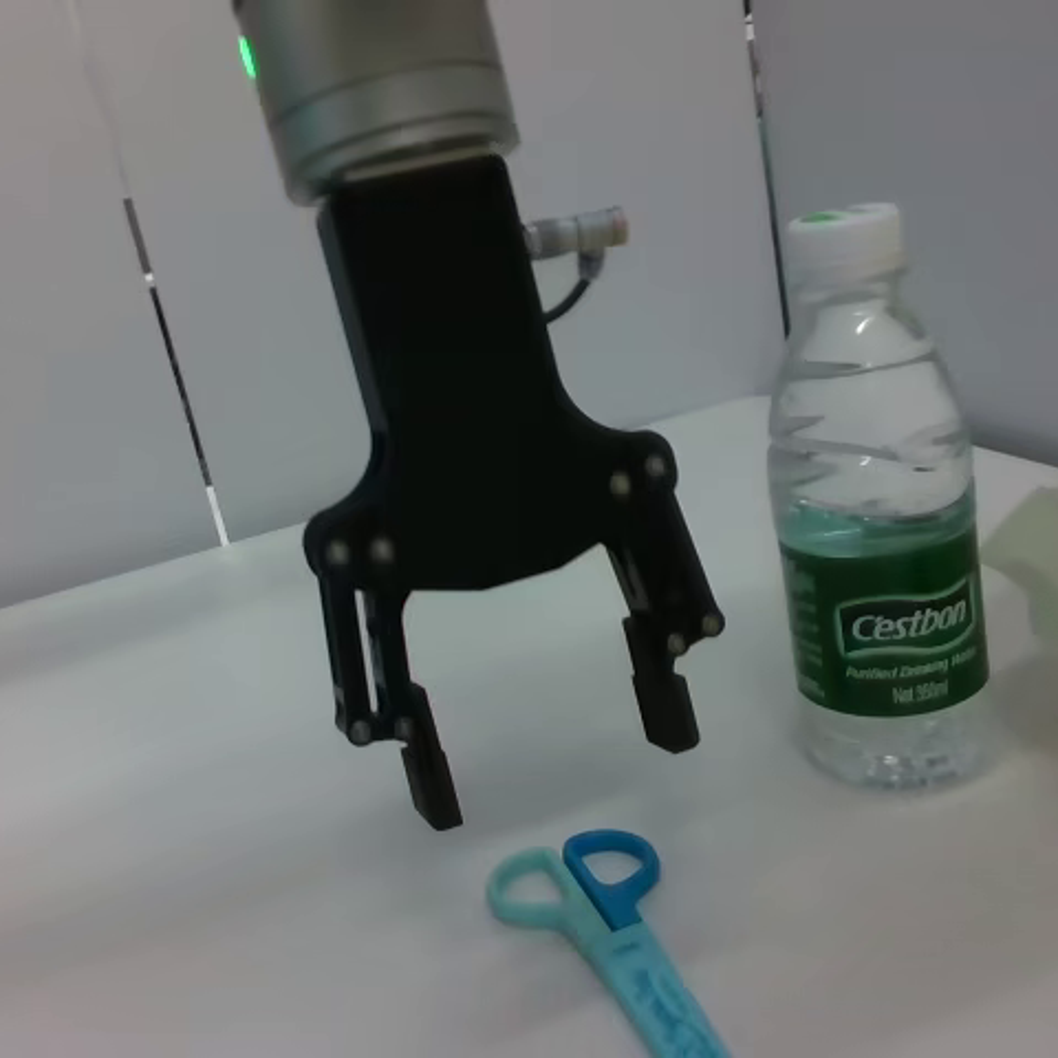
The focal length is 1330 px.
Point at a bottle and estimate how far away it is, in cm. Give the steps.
Location: (880, 554)
Edges: (851, 206), (894, 787)
Size in the image = sqrt((894 - 851)^2 + (787 - 206)^2) = 583 px
Real size: about 17.6 cm
Depth = focal length * real size / size in the image = 1330 * 17.6 / 583 = 40.2 cm
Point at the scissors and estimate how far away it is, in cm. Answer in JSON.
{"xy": [616, 937], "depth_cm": 36.9}
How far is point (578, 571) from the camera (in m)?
0.66
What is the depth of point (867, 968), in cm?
34.9
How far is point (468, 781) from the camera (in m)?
0.48
